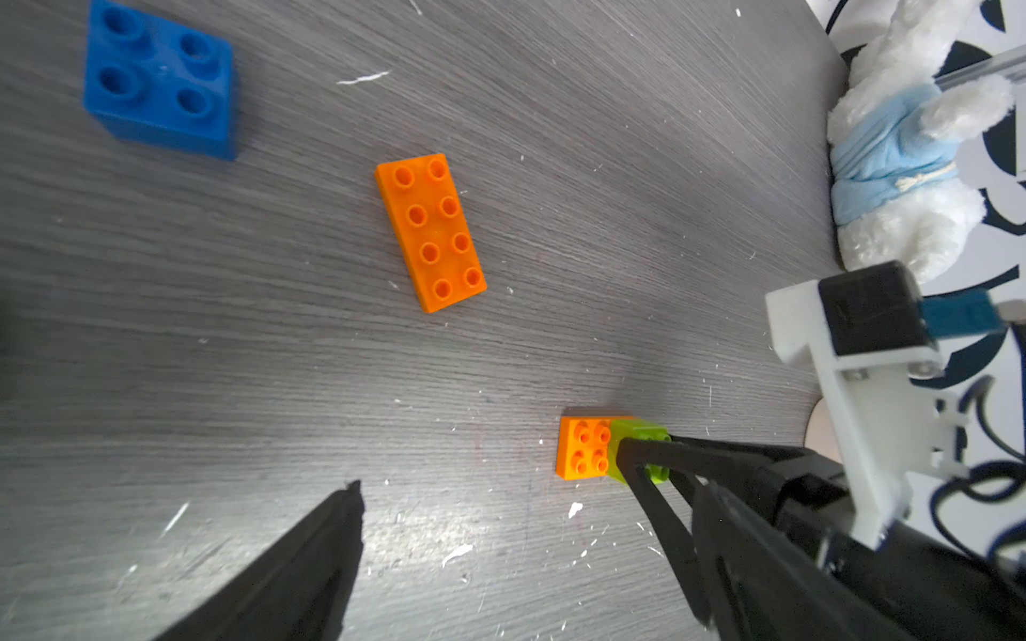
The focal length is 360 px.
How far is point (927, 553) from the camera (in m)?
0.11
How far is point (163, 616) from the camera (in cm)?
12.1
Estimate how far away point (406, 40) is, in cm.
16.9
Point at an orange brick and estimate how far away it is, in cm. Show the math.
Pixel: (414, 183)
Opposite edges: (399, 240), (465, 218)
Size in pixels = √((465 − 399)² + (240 − 218)²) = 70 px
Actual size ≈ 3.2 cm
Depth = focal length × actual size / size in pixels = 360 × 3.2 / 70 = 16.5 cm
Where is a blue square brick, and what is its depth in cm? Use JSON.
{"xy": [158, 96], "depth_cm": 10.9}
